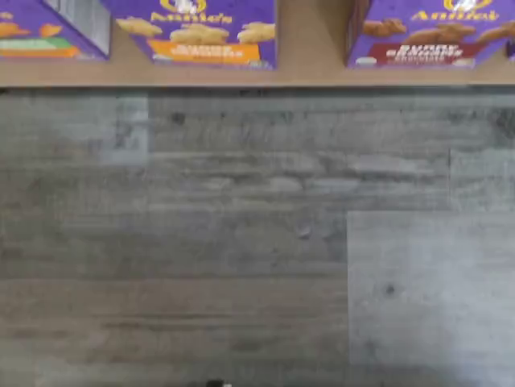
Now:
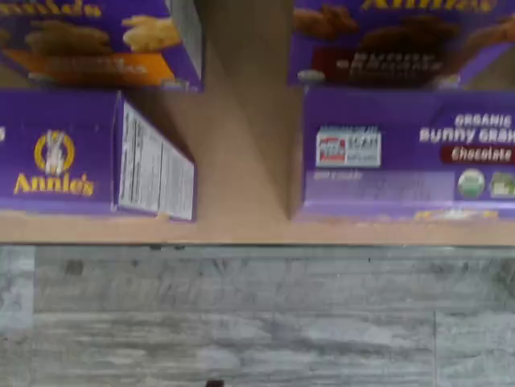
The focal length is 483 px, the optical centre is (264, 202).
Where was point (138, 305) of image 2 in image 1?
[226, 146]
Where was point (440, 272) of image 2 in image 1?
[454, 119]
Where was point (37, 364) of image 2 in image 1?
[152, 190]
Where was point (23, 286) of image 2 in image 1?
[140, 132]
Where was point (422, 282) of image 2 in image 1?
[441, 126]
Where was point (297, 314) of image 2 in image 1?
[345, 152]
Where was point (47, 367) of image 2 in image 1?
[159, 191]
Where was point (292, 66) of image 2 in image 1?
out of view
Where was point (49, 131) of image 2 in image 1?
out of view
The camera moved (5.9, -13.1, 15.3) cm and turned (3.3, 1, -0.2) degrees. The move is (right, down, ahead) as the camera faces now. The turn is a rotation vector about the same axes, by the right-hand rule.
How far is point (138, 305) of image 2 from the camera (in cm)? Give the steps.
Same point in image 1: (226, 146)
Lens distortion: small
With the camera's turn undone = (226, 146) rotated by (-3.3, -1, 0.2) degrees = (218, 174)
Parallax in y = 174 - 305 = -131 px
Pixels from centre = 174 - 202 = -28 px
Depth = (focal length × move down - pixels from centre × move ahead) / parallax = (483 × (-13.1) - (-28) × 15.3) / (-131) = (-6327.3 - (-428.4)) / (-131) = -5898.9 / (-131) = 45.0 cm
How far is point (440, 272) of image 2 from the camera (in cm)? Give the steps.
Same point in image 1: (454, 119)
Lens distortion: small
With the camera's turn undone = (454, 119) rotated by (-3.3, -1, 0.2) degrees = (443, 148)
Parallax in y = 148 - 272 = -124 px
Pixels from centre = 148 - 202 = -54 px
Depth = (focal length × move down - pixels from centre × move ahead) / parallax = (483 × (-13.1) - (-54) × 15.3) / (-124) = (-6327.3 - (-826.2)) / (-124) = -5501.1 / (-124) = 44.4 cm
